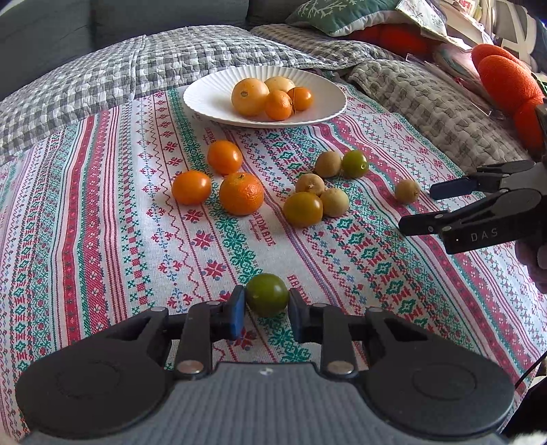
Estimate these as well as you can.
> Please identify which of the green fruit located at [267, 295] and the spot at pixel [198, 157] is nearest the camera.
the green fruit located at [267, 295]
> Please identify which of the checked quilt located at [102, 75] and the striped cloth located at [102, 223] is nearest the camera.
the striped cloth
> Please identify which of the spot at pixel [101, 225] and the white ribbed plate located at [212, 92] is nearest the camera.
the spot at pixel [101, 225]
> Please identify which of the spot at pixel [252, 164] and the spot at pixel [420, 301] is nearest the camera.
the spot at pixel [420, 301]
